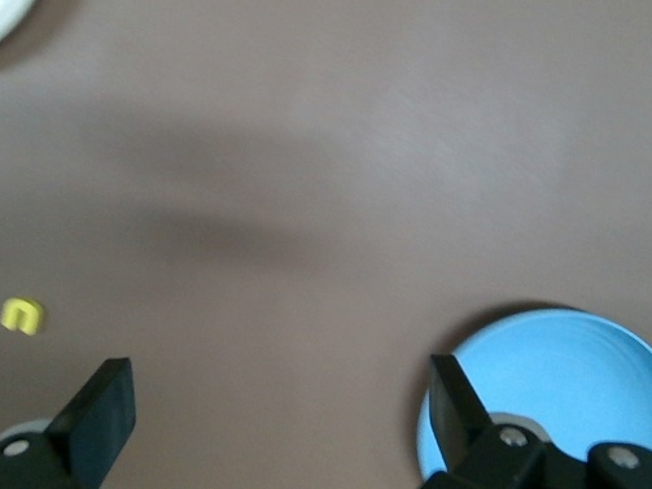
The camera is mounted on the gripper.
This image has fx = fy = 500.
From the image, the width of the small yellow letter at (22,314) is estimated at 3.0 centimeters.
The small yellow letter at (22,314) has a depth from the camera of 38.3 centimeters.
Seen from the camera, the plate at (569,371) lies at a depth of 38.5 centimeters.
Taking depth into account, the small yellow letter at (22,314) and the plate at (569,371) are 42.5 centimeters apart.
